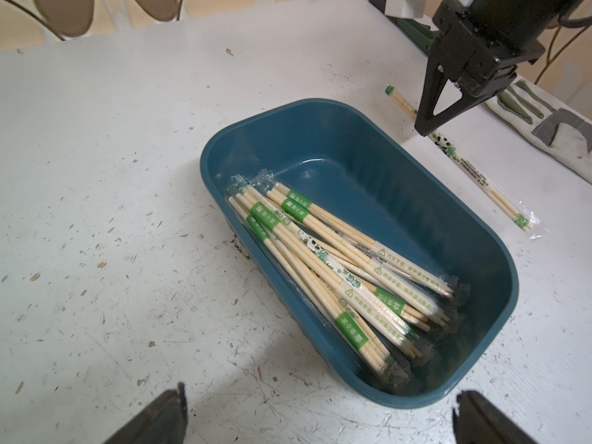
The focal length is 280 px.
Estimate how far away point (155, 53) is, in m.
0.394
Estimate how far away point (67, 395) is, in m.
0.185
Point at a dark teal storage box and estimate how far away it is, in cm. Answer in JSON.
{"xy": [316, 141], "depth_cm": 32.9}
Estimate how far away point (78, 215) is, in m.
0.251
